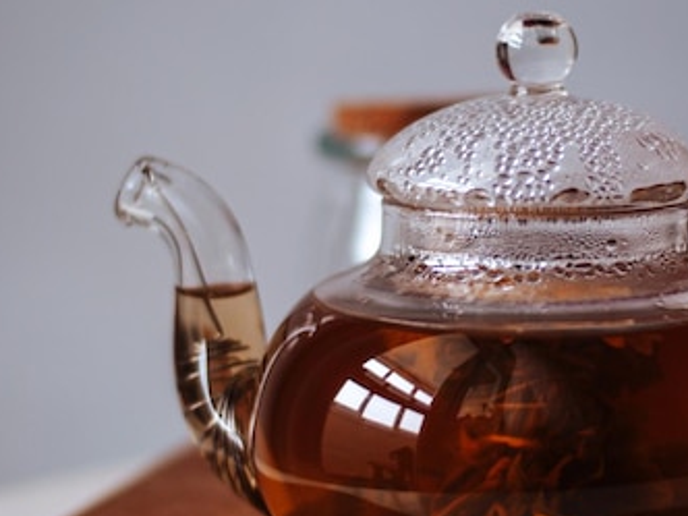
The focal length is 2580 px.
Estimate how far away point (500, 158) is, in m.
0.553
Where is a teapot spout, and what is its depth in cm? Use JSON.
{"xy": [208, 311], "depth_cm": 61.5}
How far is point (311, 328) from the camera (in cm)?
56.8
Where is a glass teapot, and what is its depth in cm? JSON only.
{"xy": [533, 367], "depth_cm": 52.9}
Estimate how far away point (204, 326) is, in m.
0.614
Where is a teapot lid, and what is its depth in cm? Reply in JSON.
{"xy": [535, 141], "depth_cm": 55.6}
